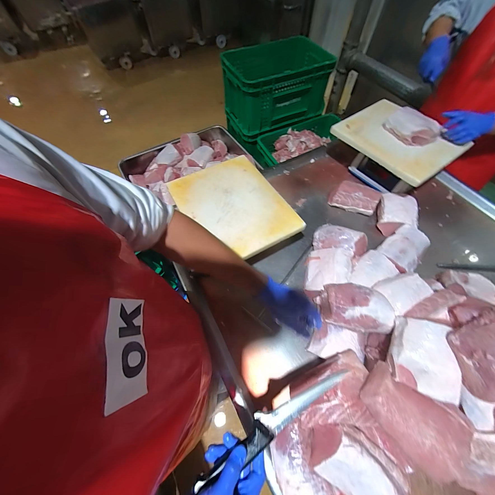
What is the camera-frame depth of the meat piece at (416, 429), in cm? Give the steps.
Opposite edges: (363, 383), (467, 462)
True span across the view ≈ 25.4 cm
Span in the image = √((467 - 363)² + (462 - 383)²) = 131 px
Focal length ≈ 220 px
Depth = focal length × true span / span in the image = 220 × 25.4 / 131 = 42.7 cm
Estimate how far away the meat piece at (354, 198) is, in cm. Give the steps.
Opposite edges: (332, 191), (377, 204)
True span across the view ≈ 17.8 cm
Span in the image = √((377 - 332)² + (204 - 191)²) = 47 px
Depth = focal length × true span / span in the image = 220 × 17.8 / 47 = 83.3 cm
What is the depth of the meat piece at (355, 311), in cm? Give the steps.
Opposite edges: (316, 298), (395, 323)
True span across the view ≈ 21.7 cm
Span in the image = √((395 - 316)² + (323 - 298)²) = 83 px
Depth = focal length × true span / span in the image = 220 × 21.7 / 83 = 57.5 cm
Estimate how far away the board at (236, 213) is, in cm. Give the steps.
Opposite edges: (167, 185), (305, 226)
True span across the view ≈ 45.0 cm
Span in the image = √((305 - 167)² + (226 - 185)²) = 144 px
Depth = focal length × true span / span in the image = 220 × 45.0 / 144 = 68.8 cm
